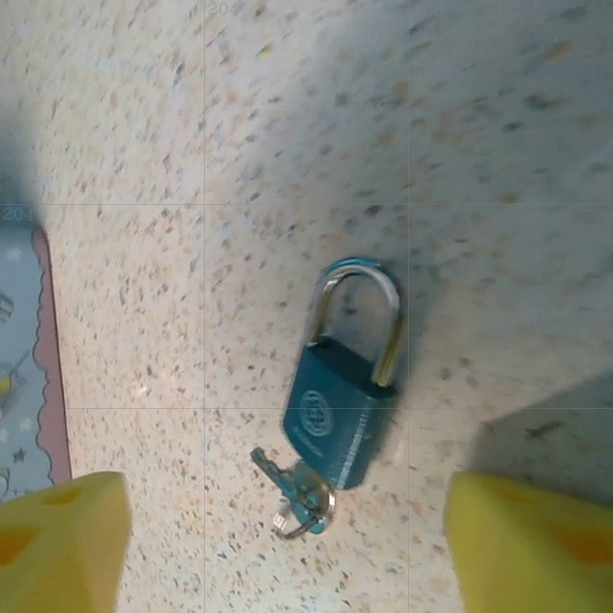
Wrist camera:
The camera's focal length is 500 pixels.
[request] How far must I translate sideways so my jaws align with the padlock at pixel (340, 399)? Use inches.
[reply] right 0.4
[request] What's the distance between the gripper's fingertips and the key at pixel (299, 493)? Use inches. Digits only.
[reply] 1.6
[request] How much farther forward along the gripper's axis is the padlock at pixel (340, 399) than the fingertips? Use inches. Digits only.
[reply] 0.6
